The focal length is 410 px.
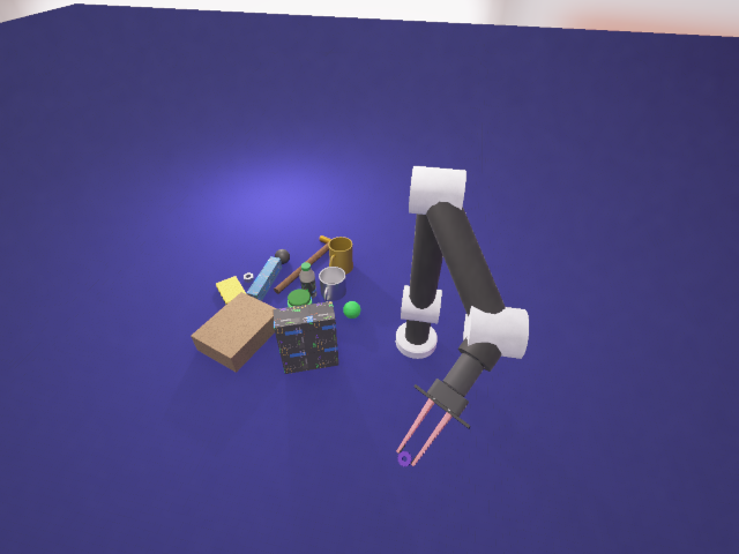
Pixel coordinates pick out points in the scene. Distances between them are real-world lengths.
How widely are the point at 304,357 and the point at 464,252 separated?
1.916 feet

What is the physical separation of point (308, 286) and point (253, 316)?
8.25 inches

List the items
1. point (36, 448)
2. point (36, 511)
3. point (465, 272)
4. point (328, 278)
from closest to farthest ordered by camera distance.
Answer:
point (465, 272)
point (36, 511)
point (36, 448)
point (328, 278)

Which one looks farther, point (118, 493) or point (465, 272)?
point (118, 493)

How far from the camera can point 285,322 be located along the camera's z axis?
3.430 ft

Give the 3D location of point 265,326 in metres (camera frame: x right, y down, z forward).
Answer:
(-0.315, 0.148, 1.224)

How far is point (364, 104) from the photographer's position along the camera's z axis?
2.72 m

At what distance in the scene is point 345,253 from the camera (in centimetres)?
142.3

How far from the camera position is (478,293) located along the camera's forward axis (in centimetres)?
76.3

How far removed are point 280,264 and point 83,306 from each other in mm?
661

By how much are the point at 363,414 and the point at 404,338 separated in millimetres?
263

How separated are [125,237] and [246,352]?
86.7 cm

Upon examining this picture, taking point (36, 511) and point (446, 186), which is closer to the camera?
point (446, 186)

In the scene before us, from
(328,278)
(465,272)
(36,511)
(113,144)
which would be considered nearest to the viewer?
(465,272)

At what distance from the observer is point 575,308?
1.37 metres

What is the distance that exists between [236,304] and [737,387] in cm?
148.9

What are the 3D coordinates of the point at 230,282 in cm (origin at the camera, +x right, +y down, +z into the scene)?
(-48.6, 1.8, 141.9)

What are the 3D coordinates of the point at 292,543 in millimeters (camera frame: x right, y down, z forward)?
(-164, 569, 869)

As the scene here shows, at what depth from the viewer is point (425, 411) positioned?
2.471 ft

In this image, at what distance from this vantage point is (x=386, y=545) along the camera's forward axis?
2.843ft

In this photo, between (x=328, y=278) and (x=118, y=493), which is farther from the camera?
(x=328, y=278)

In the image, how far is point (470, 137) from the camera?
234.6 cm

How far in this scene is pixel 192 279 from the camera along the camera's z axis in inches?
57.62
